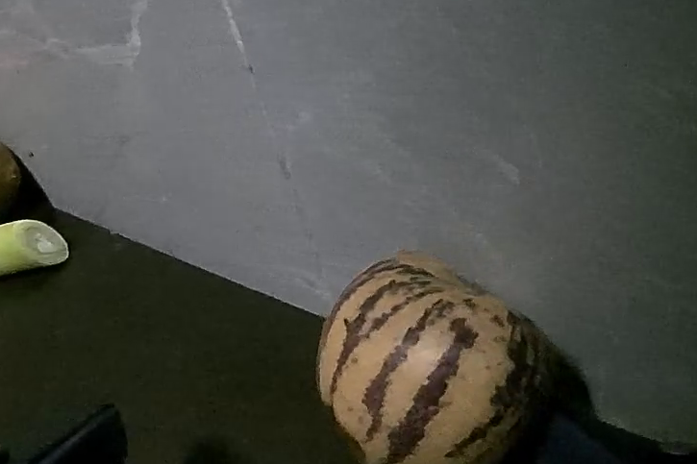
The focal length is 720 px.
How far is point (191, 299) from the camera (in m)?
0.238
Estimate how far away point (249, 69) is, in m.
0.170
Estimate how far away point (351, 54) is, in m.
0.145
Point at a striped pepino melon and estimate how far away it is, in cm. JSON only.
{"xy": [429, 372], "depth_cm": 13.5}
